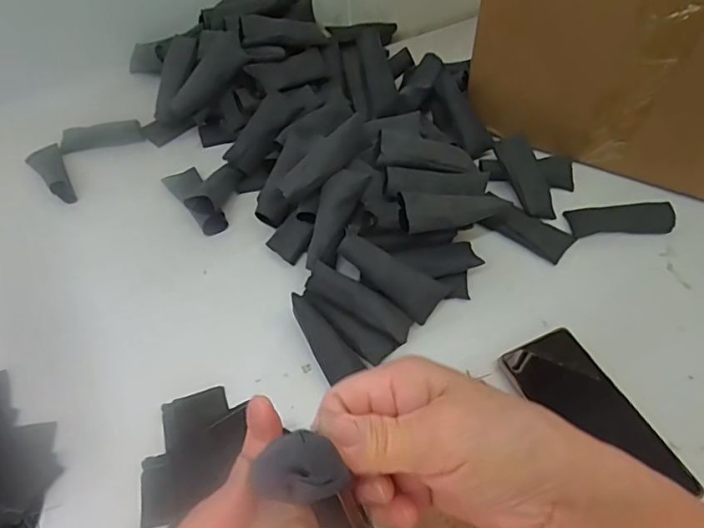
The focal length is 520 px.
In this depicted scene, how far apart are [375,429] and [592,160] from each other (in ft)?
1.771

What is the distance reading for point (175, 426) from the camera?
0.443 meters

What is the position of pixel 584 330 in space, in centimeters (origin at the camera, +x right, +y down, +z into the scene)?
(21.4, 6.1, 48.3)

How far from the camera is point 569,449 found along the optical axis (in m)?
0.200

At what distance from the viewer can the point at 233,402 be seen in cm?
45.6

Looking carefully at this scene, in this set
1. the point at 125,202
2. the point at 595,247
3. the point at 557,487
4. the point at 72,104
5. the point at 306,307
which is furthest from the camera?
the point at 72,104

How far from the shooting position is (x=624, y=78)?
0.511 metres

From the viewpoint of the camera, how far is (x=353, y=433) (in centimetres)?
20.4

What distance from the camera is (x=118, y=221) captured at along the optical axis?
585 millimetres

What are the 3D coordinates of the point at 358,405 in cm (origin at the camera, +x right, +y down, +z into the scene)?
(0.3, 6.1, 22.6)

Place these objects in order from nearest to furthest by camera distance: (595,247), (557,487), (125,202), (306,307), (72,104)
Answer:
(557,487), (306,307), (595,247), (125,202), (72,104)

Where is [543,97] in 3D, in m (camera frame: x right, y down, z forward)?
(0.209, -0.182, 0.572)

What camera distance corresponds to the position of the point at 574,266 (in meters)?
0.525

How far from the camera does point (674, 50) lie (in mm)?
485

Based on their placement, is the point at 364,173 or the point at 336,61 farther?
the point at 336,61

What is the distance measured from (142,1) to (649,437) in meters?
0.974

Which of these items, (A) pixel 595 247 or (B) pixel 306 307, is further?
(A) pixel 595 247

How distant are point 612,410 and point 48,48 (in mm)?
975

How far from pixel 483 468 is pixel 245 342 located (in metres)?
0.339

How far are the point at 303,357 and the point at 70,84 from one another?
27.65 inches

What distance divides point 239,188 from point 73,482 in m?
0.346

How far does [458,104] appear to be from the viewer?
62.7 centimetres

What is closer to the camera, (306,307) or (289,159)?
(306,307)
